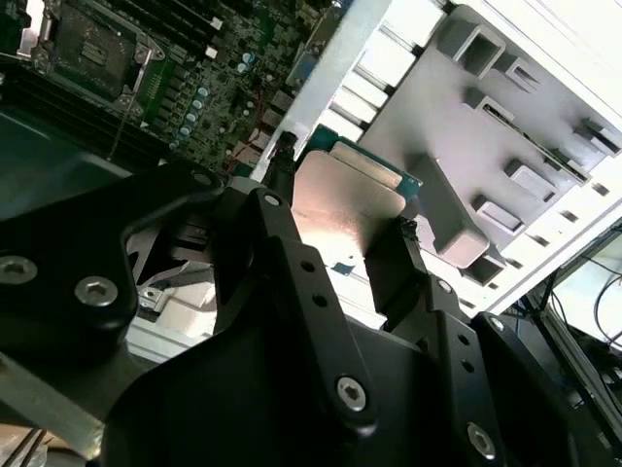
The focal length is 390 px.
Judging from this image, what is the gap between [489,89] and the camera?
0.345 metres

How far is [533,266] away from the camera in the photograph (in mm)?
465

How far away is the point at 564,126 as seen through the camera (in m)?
0.363

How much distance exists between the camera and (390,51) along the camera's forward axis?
1.103ft

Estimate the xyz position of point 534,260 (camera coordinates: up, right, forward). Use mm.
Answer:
(-34, 271, 461)

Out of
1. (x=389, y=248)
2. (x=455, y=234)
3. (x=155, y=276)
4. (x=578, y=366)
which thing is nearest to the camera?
(x=155, y=276)

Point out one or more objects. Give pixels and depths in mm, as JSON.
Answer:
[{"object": "cpu", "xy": [345, 209], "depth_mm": 143}]

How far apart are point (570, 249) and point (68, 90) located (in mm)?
552

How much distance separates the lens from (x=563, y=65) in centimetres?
33.9

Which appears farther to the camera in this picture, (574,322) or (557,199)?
(574,322)

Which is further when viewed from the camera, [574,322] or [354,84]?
[574,322]

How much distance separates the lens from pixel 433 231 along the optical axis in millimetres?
299

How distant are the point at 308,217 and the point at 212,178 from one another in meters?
0.047

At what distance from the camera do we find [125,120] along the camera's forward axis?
0.349 m

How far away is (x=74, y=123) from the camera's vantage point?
350 mm

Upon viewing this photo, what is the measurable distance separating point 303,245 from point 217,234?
0.088 feet

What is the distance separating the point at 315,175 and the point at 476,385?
83 mm

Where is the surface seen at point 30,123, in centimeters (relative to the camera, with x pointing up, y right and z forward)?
(10.0, -25.5, 34.9)
